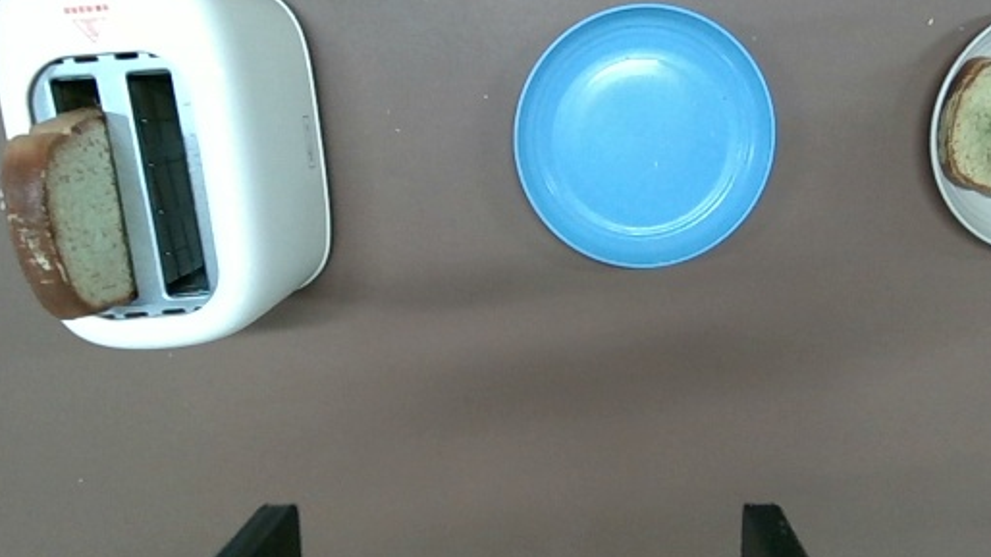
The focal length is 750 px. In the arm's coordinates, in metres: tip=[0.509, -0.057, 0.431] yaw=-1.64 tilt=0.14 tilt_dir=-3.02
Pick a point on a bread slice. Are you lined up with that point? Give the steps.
Bread slice: pixel (56, 176)
Spot straight below the gripper: (542, 197)
Gap right in the picture ≈ -0.240 m
Gap up in the picture ≈ 0.052 m
Picture right, in the arm's axes = (cos(yaw), sin(yaw)) = (cos(-1.64), sin(-1.64)) = (-0.069, -0.998)
Picture up, in the arm's axes = (-sin(yaw), cos(yaw)) = (0.998, -0.069)
Move = gap right × picture right + gap up × picture up = -0.240 × (-0.069, -0.998) + 0.052 × (0.998, -0.069) = (0.068, 0.236) m
New position = tip + move = (0.509, -0.057) + (0.068, 0.236) = (0.577, 0.179) m
Distance to move = √(0.068² + 0.236²) = 0.246 m
Lined up (within 0.02 m)? 0.246 ≥ 0.02, so no
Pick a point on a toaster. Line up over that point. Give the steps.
Toaster: pixel (193, 64)
Spot straight below the gripper: (542, 197)
Gap right in the picture ≈ -0.189 m
Gap up in the picture ≈ 0.104 m
Picture right, in the arm's axes = (cos(yaw), sin(yaw)) = (cos(-1.64), sin(-1.64)) = (-0.069, -0.998)
Picture up, in the arm's axes = (-sin(yaw), cos(yaw)) = (0.998, -0.069)
Move = gap right × picture right + gap up × picture up = -0.189 × (-0.069, -0.998) + 0.104 × (0.998, -0.069) = (0.117, 0.181) m
New position = tip + move = (0.509, -0.057) + (0.117, 0.181) = (0.626, 0.124) m
Distance to move = √(0.117² + 0.181²) = 0.216 m
Lined up already (within 0.02 m)? 0.216 ≥ 0.02, so no
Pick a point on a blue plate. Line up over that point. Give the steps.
Blue plate: pixel (644, 124)
Spot straight below the gripper: (542, 197)
Gap right in the picture ≈ 0.081 m
Gap up in the picture ≈ 0.053 m
Picture right, in the arm's axes = (cos(yaw), sin(yaw)) = (cos(-1.64), sin(-1.64)) = (-0.069, -0.998)
Picture up, in the arm's axes = (-sin(yaw), cos(yaw)) = (0.998, -0.069)
Move = gap right × picture right + gap up × picture up = 0.081 × (-0.069, -0.998) + 0.053 × (0.998, -0.069) = (0.047, -0.084) m
New position = tip + move = (0.509, -0.057) + (0.047, -0.084) = (0.556, -0.141) m
Distance to move = √(0.047² + (-0.084)²) = 0.096 m
Lined up already (within 0.02 m)? 0.096 ≥ 0.02, so no
